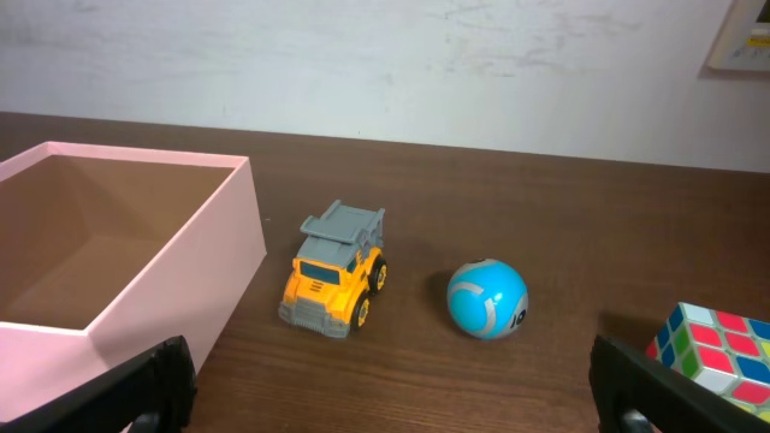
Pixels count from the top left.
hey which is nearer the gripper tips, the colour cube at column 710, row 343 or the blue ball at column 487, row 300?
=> The blue ball
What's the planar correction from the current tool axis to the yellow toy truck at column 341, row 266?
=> Left by 2.9 cm; down by 7.6 cm
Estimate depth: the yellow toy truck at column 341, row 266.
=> 27.5 cm
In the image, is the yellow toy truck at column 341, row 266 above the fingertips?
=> Yes
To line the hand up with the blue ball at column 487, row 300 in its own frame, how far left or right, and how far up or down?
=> Right by 7.3 cm; down by 9.6 cm
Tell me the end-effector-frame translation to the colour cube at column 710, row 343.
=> Right by 20.0 cm; down by 9.8 cm; forward by 11.1 cm
